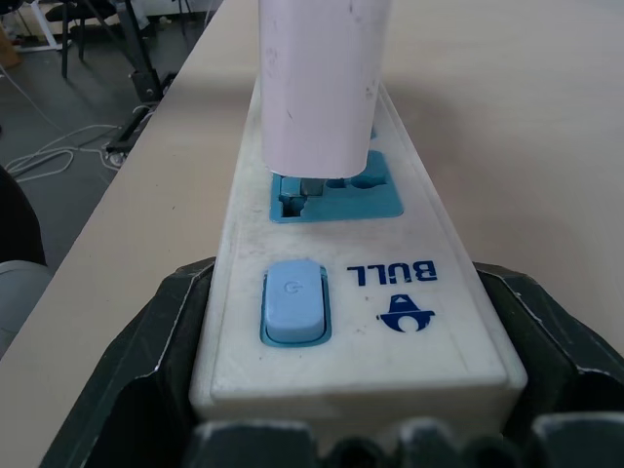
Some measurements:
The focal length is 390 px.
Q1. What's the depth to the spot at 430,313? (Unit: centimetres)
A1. 7.0 cm

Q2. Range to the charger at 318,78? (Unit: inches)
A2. 2.6 in

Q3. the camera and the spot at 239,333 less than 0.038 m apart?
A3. No

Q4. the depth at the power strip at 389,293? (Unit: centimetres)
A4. 7.4 cm

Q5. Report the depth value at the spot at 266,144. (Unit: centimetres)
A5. 7.7 cm

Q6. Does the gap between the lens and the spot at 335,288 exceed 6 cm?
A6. Yes

